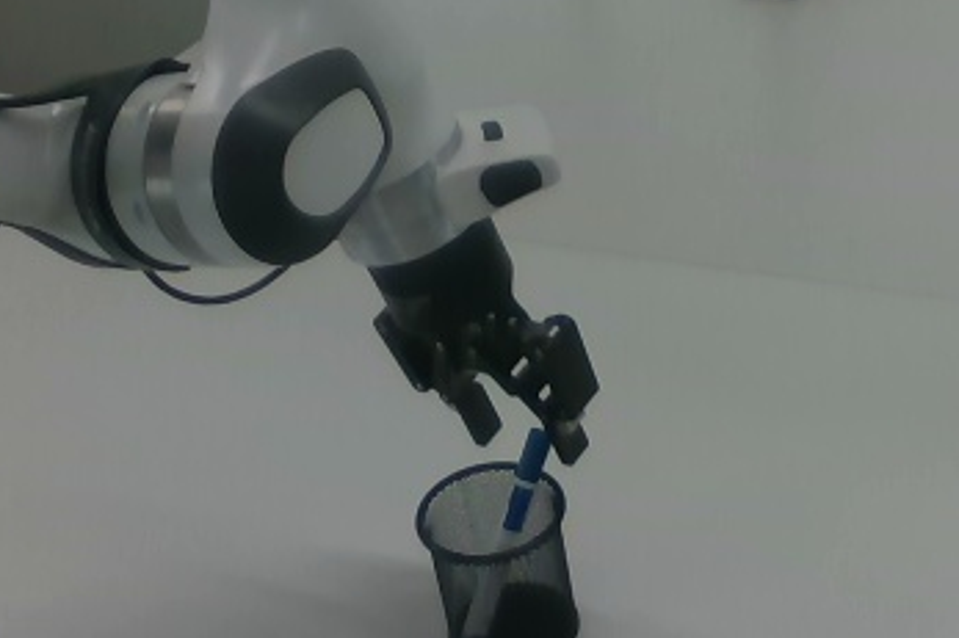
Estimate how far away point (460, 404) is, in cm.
102.0
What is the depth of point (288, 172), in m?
0.774
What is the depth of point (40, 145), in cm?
81.4
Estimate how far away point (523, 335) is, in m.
0.935
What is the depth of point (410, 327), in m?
0.932
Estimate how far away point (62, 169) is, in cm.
81.9
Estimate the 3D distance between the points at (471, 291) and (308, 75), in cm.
17.5
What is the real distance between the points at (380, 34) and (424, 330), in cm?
17.6
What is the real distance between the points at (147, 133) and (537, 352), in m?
0.249
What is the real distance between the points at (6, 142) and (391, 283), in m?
0.218
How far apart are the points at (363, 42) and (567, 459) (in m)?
0.291
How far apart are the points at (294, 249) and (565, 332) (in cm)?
18.8
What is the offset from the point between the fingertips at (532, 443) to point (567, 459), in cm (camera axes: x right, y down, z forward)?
2.1, 0.7, -3.4
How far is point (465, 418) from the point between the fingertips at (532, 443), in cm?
4.3
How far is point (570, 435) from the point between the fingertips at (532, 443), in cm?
5.3
